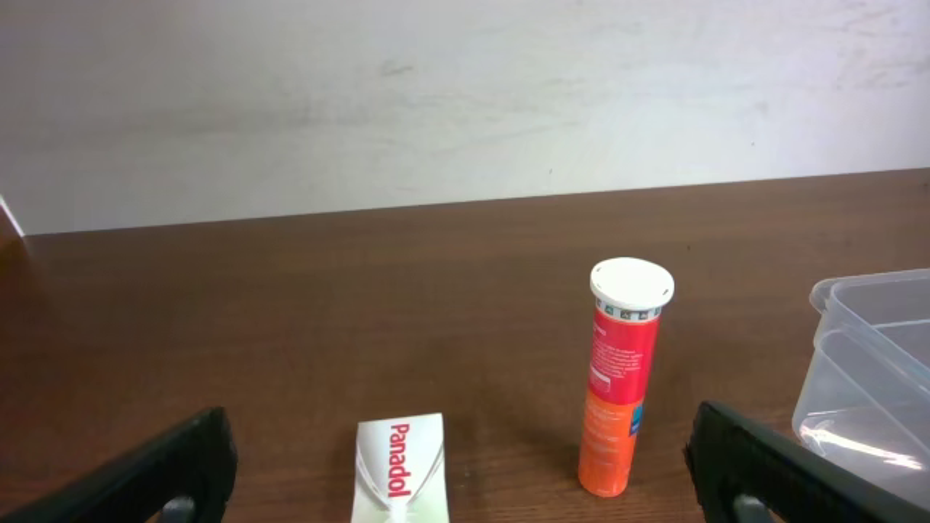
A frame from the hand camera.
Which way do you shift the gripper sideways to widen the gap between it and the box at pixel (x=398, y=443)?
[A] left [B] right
[B]
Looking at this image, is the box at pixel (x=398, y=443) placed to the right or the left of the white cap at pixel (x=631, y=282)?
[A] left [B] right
[A]
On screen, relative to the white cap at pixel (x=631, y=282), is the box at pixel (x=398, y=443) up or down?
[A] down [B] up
[A]
